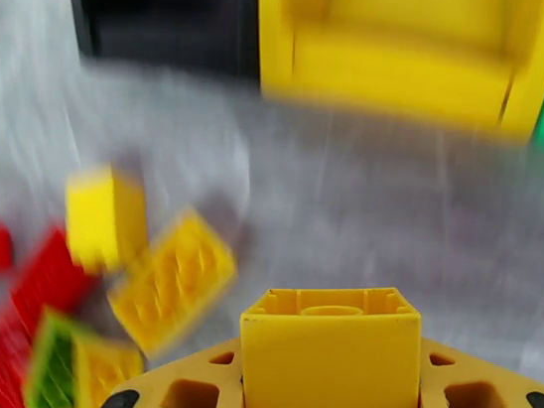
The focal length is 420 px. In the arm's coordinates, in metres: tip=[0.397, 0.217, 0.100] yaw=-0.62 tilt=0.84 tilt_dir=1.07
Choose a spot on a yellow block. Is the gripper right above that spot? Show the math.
Yellow block: at (332, 361)
Where the gripper would land: (338, 357)
Gap right in the image ~ 0.004 m
Gap up in the image ~ 0.005 m
Image right, in the arm's axes = (cos(yaw), sin(yaw)) = (cos(-0.62), sin(-0.62)) = (0.814, -0.581)
Image up, in the arm's axes = (-sin(yaw), cos(yaw)) = (0.581, 0.814)
Move = gap right * image right + gap up * image up = 0.004 * (0.814, -0.581) + 0.005 * (0.581, 0.814) = (0.006, 0.002) m
Goal = tip + move = (0.397, 0.217) + (0.006, 0.002) = (0.403, 0.219) m
Length of the move = sqrt(0.006**2 + 0.002**2) = 0.006 m
Lined up (within 0.02 m)? 0.006 < 0.02, so yes
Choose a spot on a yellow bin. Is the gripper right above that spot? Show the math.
Yellow bin: at (388, 78)
Where the gripper would land: (338, 357)
Gap right in the image ~ 0.017 m
Gap up in the image ~ 0.099 m
Image right, in the arm's axes = (cos(yaw), sin(yaw)) = (cos(-0.62), sin(-0.62)) = (0.814, -0.581)
Image up, in the arm's axes = (-sin(yaw), cos(yaw)) = (0.581, 0.814)
Move = gap right * image right + gap up * image up = 0.017 * (0.814, -0.581) + 0.099 * (0.581, 0.814) = (0.071, 0.071) m
Goal = tip + move = (0.397, 0.217) + (0.071, 0.071) = (0.468, 0.288) m
Length of the move = sqrt(0.071**2 + 0.071**2) = 0.100 m
Lined up (within 0.02 m)? 0.100 >= 0.02, so no
